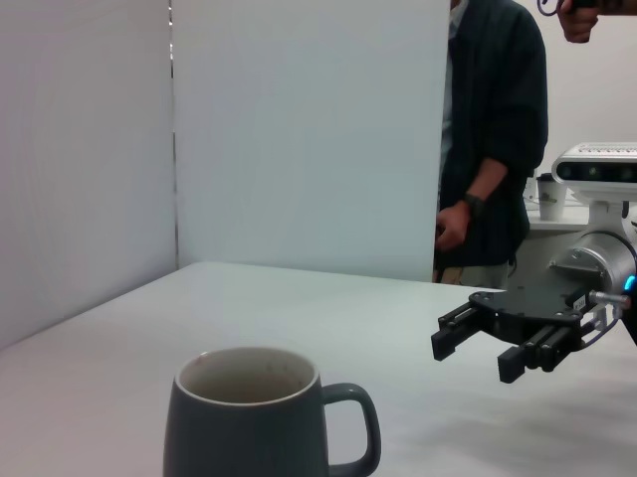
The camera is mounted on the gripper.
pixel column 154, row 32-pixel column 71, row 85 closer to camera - Pixel column 71, row 85
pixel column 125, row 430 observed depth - 45.4 cm
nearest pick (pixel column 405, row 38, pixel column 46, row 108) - Pixel column 46, row 108
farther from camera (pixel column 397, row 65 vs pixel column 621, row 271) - Pixel column 397, row 65
